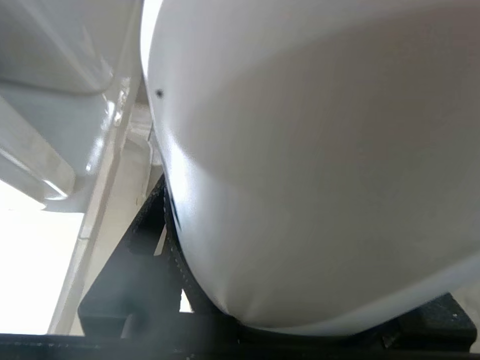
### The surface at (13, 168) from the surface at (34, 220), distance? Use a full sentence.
A string stretched from the surface at (13, 168) to the surface at (34, 220) would measure 81 mm.

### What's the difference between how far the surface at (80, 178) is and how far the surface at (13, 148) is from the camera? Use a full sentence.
The depth of the surface at (80, 178) exceeds that of the surface at (13, 148) by 85 mm.

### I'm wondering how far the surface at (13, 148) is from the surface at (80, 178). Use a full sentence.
The distance of the surface at (80, 178) from the surface at (13, 148) is about 87 mm.

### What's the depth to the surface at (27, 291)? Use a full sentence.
The camera is separated from the surface at (27, 291) by 214 mm.

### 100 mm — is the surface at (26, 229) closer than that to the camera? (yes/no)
No.

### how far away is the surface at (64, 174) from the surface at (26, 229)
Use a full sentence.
The distance separating the surface at (26, 229) and the surface at (64, 174) is roughly 58 mm.

